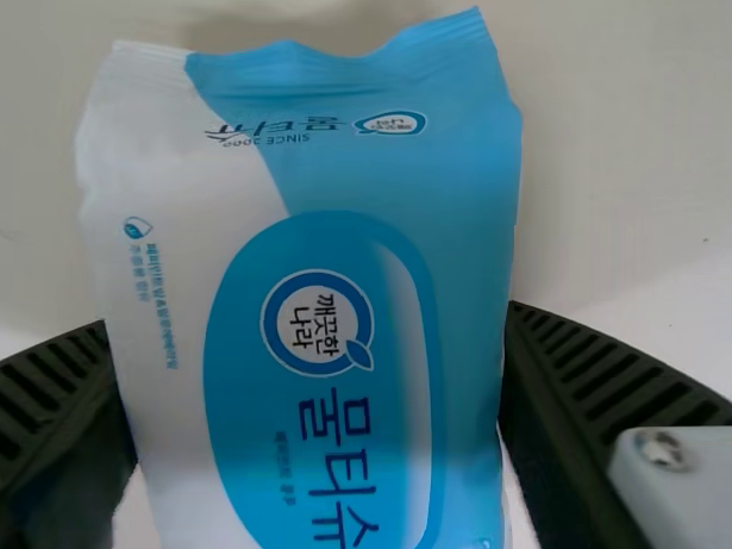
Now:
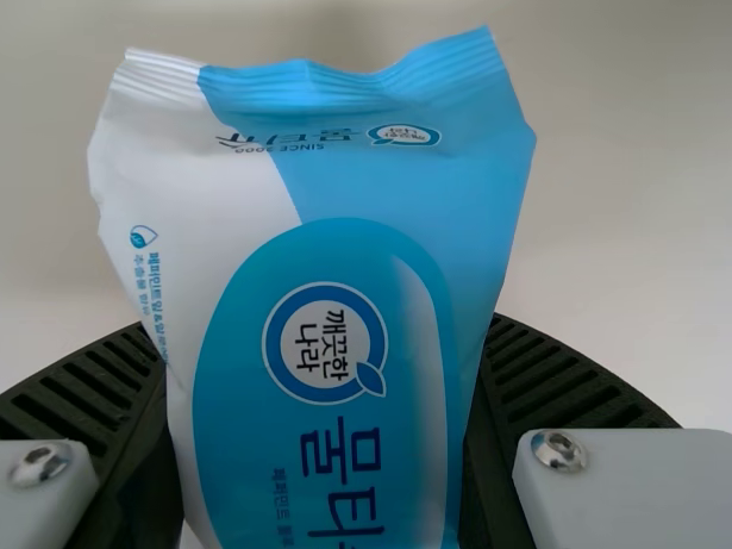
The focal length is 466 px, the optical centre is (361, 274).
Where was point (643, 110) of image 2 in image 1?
out of view
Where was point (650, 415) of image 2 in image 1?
on the gripper
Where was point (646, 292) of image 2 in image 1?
out of view
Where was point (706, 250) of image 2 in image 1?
out of view
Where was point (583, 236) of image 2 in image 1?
out of view
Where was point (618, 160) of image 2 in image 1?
out of view
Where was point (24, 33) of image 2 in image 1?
out of view
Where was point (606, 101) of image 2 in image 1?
out of view
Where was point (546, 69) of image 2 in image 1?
out of view
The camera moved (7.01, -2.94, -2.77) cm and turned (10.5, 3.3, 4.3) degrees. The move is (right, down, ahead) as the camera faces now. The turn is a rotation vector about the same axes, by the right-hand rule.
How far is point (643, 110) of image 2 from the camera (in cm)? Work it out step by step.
In image 1: out of view, so can't triangulate
Depth ~ 17.1 cm
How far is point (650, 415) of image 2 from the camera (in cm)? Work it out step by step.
In image 1: it moves with the camera, so can't triangulate
Depth ~ 7.7 cm
